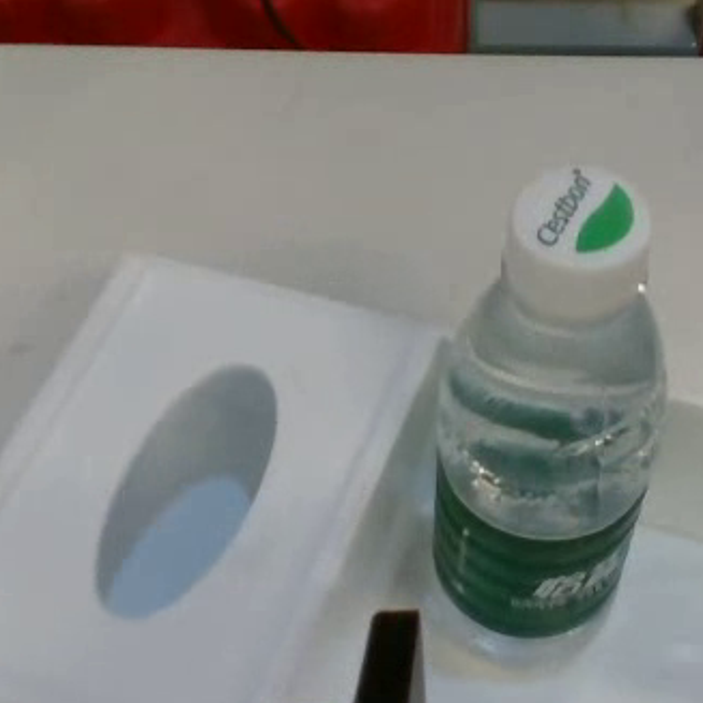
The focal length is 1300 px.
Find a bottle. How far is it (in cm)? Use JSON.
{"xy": [555, 383], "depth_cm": 30.8}
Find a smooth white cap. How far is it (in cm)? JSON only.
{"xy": [579, 222], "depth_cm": 28.2}
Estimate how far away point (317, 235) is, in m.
0.536
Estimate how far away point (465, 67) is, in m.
0.591
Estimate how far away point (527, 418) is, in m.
0.315
